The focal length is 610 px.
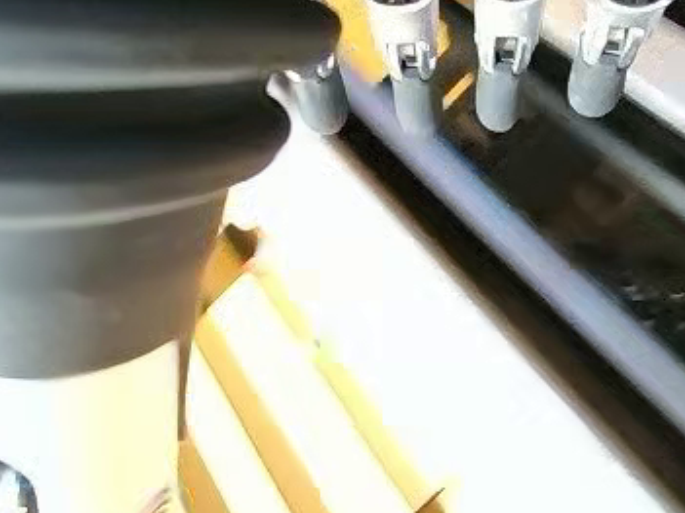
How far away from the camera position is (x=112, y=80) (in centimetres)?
6.0

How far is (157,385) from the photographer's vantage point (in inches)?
3.52

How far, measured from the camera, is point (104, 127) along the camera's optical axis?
0.211ft

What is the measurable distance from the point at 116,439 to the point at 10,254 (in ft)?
0.106

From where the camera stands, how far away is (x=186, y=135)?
6.8cm

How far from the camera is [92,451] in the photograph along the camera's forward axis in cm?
8.8

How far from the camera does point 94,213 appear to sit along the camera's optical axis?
6.6cm

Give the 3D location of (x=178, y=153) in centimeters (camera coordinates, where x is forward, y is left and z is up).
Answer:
(6.7, 1.7, 1.1)

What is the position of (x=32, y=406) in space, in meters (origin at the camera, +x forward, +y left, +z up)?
(0.082, 0.039, -0.019)

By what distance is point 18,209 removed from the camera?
6.2 centimetres

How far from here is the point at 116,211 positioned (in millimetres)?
67

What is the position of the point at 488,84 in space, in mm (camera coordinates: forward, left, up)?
(179, -43, 50)

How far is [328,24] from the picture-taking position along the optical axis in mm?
72
